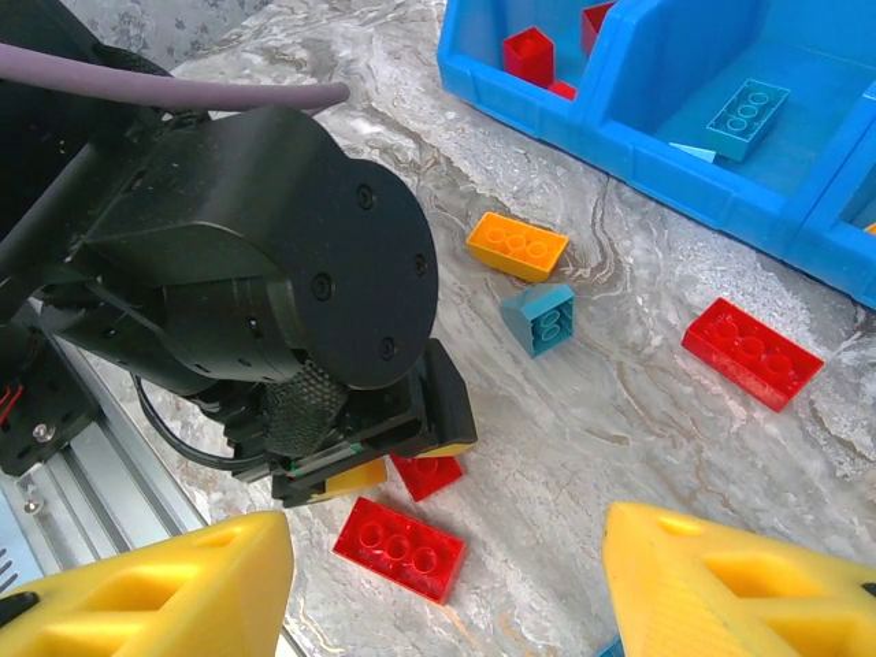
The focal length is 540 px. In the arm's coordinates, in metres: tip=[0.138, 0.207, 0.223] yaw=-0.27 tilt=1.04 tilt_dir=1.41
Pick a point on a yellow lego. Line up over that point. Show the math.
Yellow lego: at (512, 247)
Spot straight below the gripper: (525, 627)
Error right in the picture ≈ 0.016 m, after correcting for the viewing angle (in raw pixels, the point is left of the landing spot)
Error up in the picture ≈ 0.227 m
Picture right, in the arm's axes = (cos(yaw), sin(yaw)) = (cos(-0.27), sin(-0.27)) = (0.964, -0.267)
Picture up, in the arm's axes = (-sin(yaw), cos(yaw)) = (0.267, 0.964)
Move = error right * picture right + error up * picture up = 0.016 * (0.964, -0.267) + 0.227 * (0.267, 0.964) = (0.076, 0.215) m
Goal = tip + move = (0.138, 0.207) + (0.076, 0.215) = (0.214, 0.422) m
Distance to move = sqrt(0.076^2 + 0.215^2) = 0.228 m
Lined up before the move (within 0.02 m)? 0.228 >= 0.02, so no
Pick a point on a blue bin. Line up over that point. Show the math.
Blue bin: at (671, 60)
Spot straight below the gripper: (525, 627)
Error right in the picture ≈ 0.143 m
Error up in the picture ≈ 0.343 m
Picture right, in the arm's axes = (cos(yaw), sin(yaw)) = (cos(-0.27), sin(-0.27)) = (0.964, -0.267)
Picture up, in the arm's axes = (-sin(yaw), cos(yaw)) = (0.267, 0.964)
Move = error right * picture right + error up * picture up = 0.143 * (0.964, -0.267) + 0.343 * (0.267, 0.964) = (0.229, 0.292) m
Goal = tip + move = (0.138, 0.207) + (0.229, 0.292) = (0.367, 0.499) m
Distance to move = sqrt(0.229^2 + 0.292^2) = 0.371 m
Lined up before the move (within 0.02 m)? 0.371 >= 0.02, so no
